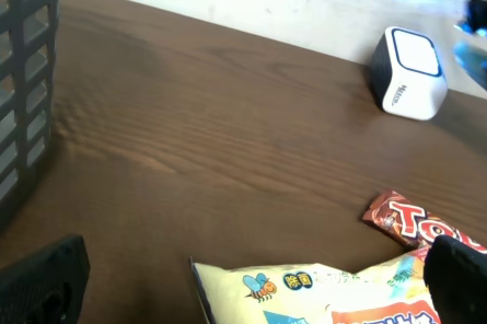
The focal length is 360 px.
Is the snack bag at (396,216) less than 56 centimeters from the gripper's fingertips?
Yep.
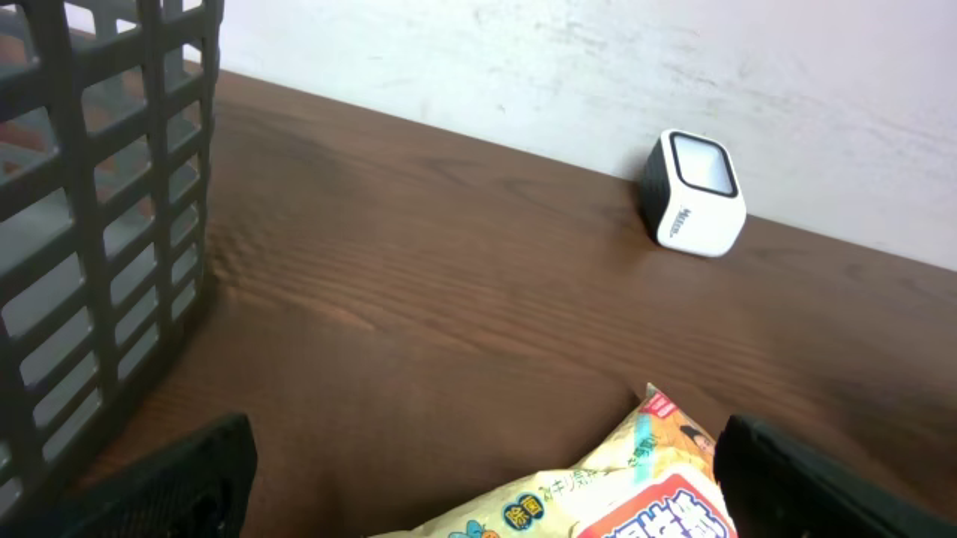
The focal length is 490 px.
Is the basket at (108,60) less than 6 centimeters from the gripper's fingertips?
Nope.
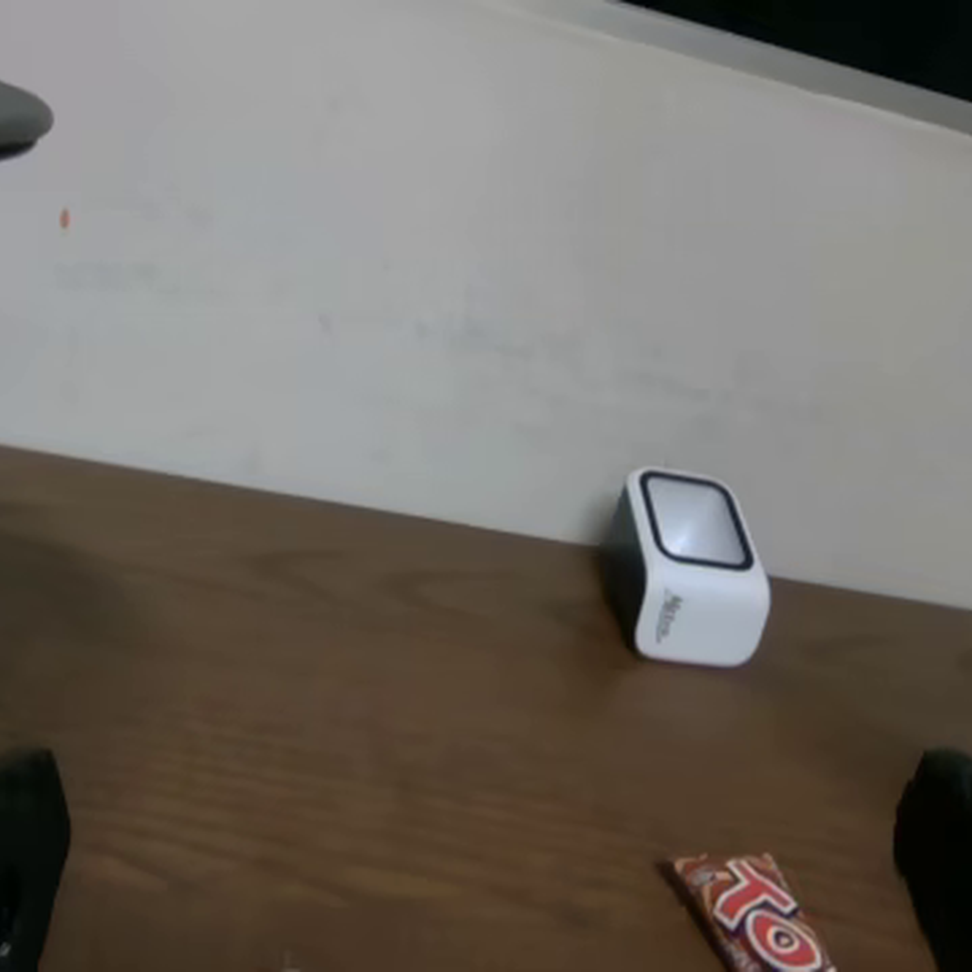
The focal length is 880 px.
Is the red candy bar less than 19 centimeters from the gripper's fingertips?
Nope.
